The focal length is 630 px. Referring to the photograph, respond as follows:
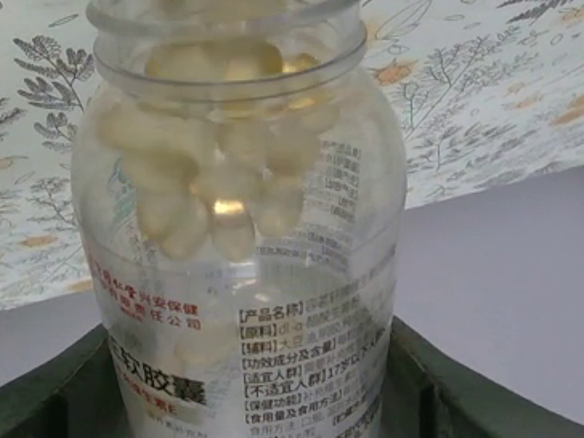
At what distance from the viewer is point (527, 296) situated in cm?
69.5

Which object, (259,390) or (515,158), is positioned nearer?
(259,390)

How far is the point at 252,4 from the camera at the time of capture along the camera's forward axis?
0.226ft

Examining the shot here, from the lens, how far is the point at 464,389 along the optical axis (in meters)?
0.09

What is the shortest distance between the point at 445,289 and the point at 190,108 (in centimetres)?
63.1

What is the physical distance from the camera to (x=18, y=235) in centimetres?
33.8

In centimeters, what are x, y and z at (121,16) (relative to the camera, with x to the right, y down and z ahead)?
(-2.0, -2.3, 7.1)

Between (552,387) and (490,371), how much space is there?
0.08 m

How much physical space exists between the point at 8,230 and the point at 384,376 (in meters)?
0.27

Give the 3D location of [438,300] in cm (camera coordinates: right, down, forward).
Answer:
(15.4, 8.6, 66.8)

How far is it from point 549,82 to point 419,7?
0.557 feet

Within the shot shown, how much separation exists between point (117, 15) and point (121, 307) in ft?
0.13

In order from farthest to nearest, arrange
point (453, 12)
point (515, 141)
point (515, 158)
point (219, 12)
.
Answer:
point (515, 158)
point (515, 141)
point (453, 12)
point (219, 12)

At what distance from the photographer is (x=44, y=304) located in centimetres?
58.2

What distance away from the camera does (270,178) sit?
74mm

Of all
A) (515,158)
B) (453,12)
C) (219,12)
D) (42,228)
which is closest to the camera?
(219,12)

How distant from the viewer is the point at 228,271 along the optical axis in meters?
0.08

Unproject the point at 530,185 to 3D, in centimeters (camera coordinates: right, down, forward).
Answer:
(26.7, -3.8, 72.2)

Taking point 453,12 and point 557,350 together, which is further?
point 557,350

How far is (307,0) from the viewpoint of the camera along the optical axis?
0.236 feet

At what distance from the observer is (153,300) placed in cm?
8.1

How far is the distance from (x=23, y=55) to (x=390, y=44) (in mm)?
136

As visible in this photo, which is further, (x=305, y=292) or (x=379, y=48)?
(x=379, y=48)
